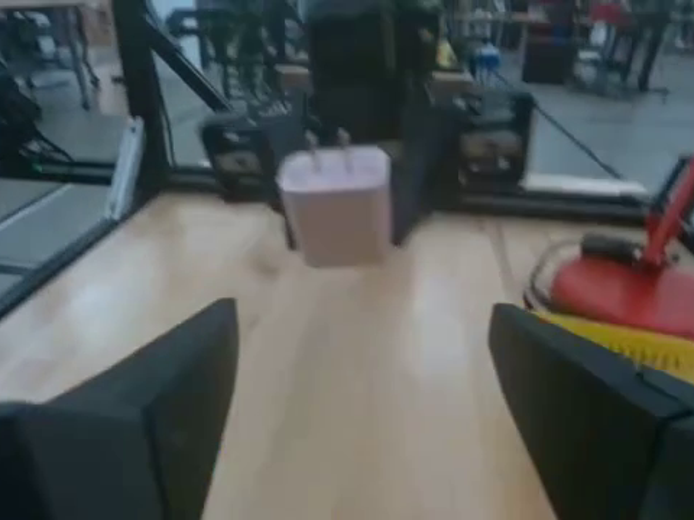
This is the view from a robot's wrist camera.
How broad is the charger? In m, please.
About 0.042 m.
